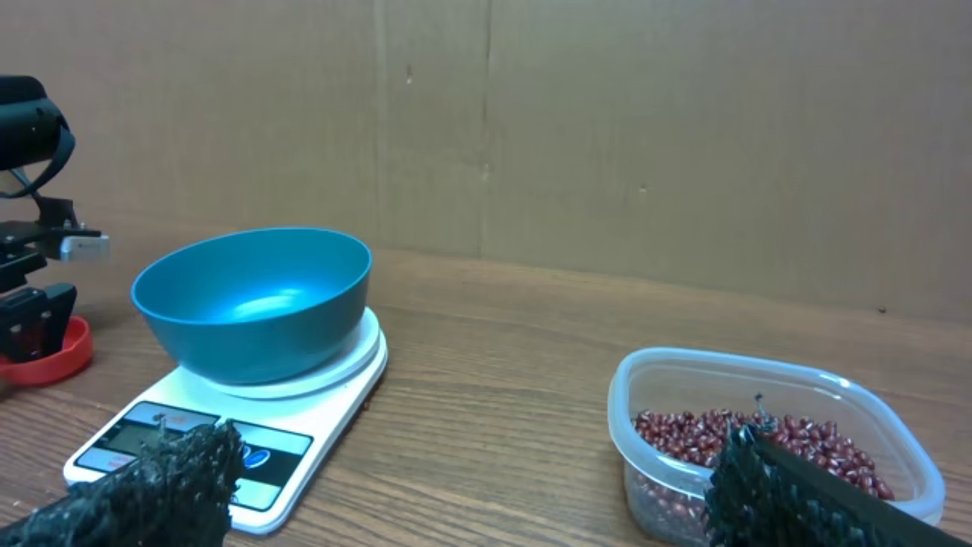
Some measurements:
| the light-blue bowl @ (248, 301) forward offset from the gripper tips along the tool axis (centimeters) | 31 |
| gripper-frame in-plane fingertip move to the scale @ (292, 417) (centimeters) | left: 13, down: 16 |
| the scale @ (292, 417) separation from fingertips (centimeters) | 28 |
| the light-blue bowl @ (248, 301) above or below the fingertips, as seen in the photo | above |
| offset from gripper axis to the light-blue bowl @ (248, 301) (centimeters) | left: 21, down: 13 |
